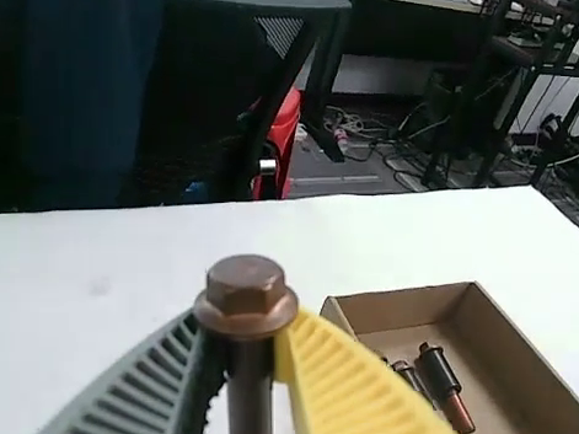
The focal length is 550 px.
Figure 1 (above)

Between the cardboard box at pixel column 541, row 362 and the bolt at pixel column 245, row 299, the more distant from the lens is the cardboard box.
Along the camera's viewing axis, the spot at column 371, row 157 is 86.4 inches out.
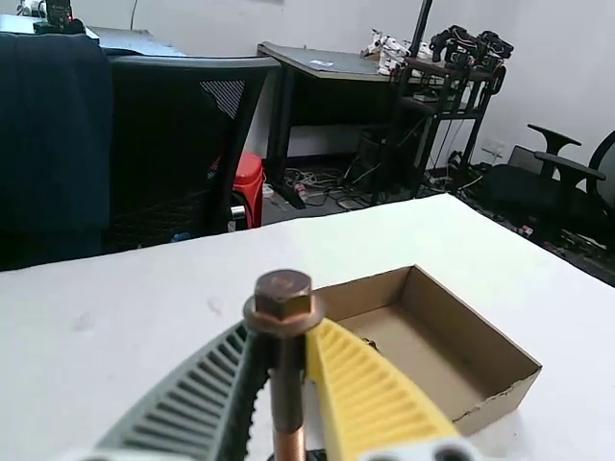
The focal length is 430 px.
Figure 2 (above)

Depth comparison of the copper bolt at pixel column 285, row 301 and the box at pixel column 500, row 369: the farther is the box.
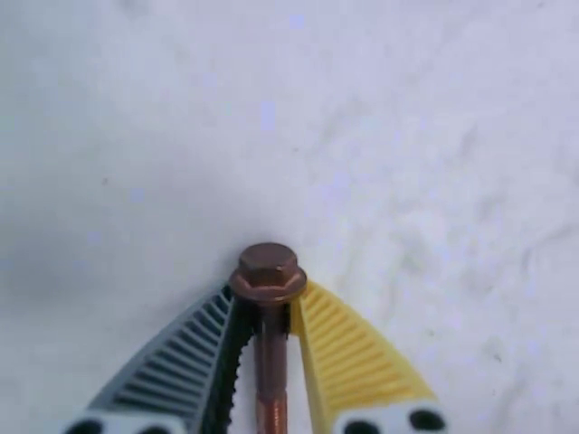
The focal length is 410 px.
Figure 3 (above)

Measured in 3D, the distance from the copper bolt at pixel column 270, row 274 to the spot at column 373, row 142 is 1.7 inches.
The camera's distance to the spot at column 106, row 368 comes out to 4.9 inches.
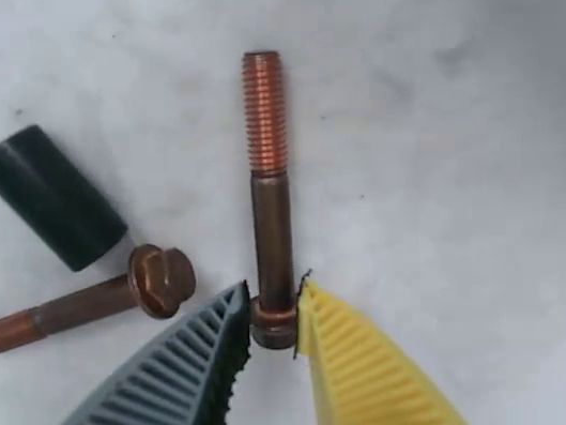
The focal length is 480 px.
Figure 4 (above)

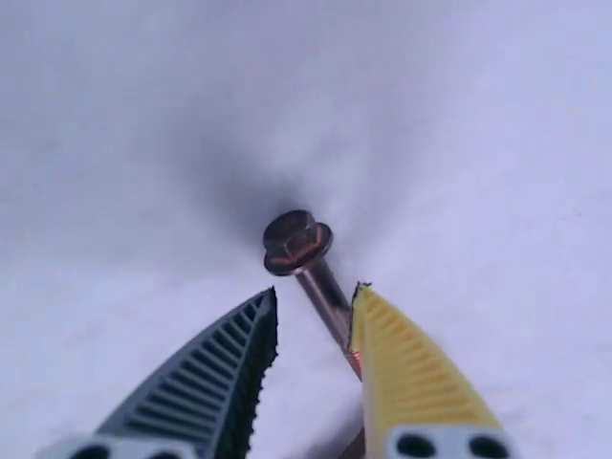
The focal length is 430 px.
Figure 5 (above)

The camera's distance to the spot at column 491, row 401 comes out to 6.4 inches.
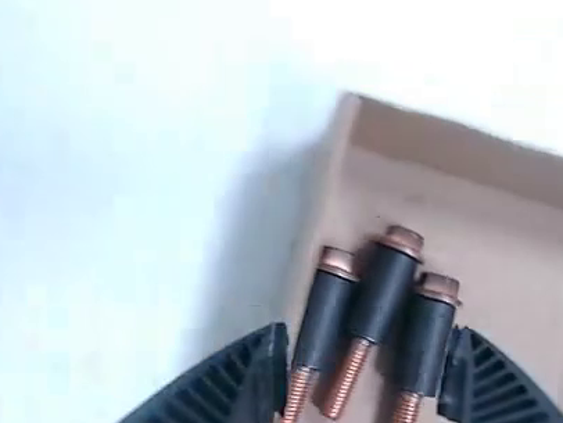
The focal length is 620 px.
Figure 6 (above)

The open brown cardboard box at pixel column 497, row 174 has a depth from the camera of 8.7 inches.
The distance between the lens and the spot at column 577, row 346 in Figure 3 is 4.7 inches.
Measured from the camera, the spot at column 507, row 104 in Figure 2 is 96.4 inches away.
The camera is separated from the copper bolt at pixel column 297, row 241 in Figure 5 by 4.8 inches.
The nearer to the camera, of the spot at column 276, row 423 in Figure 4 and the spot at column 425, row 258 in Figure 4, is the spot at column 425, row 258 in Figure 4.
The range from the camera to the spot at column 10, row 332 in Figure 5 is 5.3 inches.
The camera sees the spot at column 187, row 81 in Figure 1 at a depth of 24.0 inches.
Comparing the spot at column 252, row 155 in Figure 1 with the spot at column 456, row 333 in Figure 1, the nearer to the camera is the spot at column 456, row 333 in Figure 1.
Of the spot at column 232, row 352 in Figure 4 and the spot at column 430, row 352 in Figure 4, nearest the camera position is the spot at column 232, row 352 in Figure 4.
